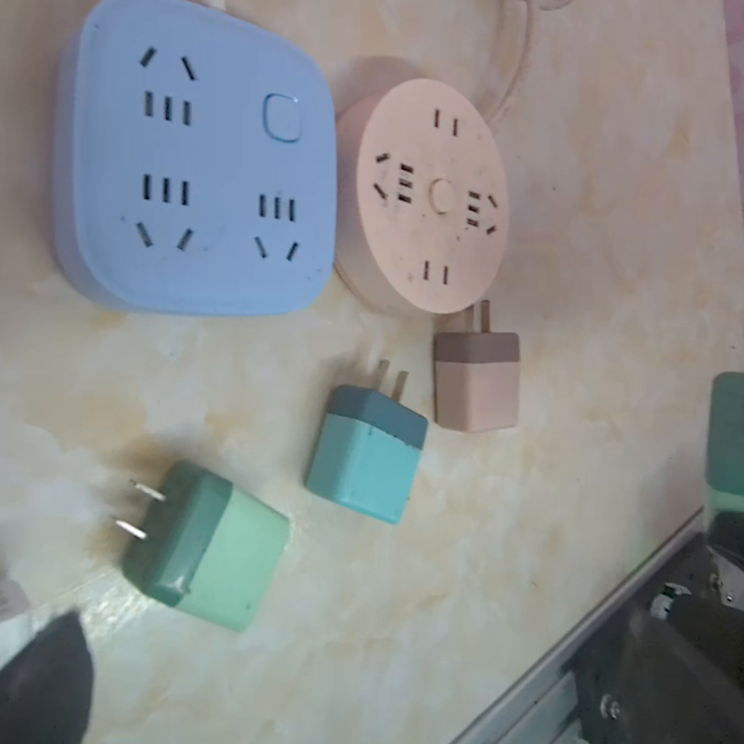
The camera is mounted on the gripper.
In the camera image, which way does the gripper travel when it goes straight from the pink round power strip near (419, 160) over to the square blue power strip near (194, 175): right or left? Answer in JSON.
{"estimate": "left"}
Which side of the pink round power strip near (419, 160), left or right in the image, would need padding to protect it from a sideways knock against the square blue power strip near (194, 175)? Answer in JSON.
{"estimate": "left"}
